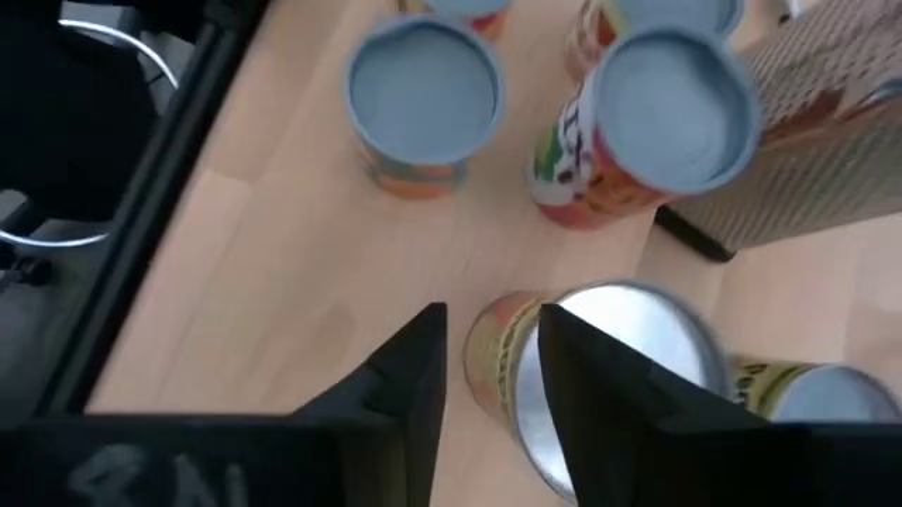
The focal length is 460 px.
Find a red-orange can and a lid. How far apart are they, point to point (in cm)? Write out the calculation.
Red-orange can: at (650, 140), depth ~ 16.6 cm
Lid: at (674, 96), depth ~ 17.1 cm
Offset across the image ~ 2.1 cm
Depth offset = 17.1 - 16.6 = 0.5 cm
Straight-line distance = sqrt(offset across the image**2 + depth offset**2) = sqrt(2.1**2 + 0.5**2) = 2.2 cm
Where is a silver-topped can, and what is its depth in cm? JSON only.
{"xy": [627, 309], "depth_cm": 13.9}
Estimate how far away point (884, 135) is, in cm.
16.5
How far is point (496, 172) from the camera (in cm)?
23.8
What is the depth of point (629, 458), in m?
0.062
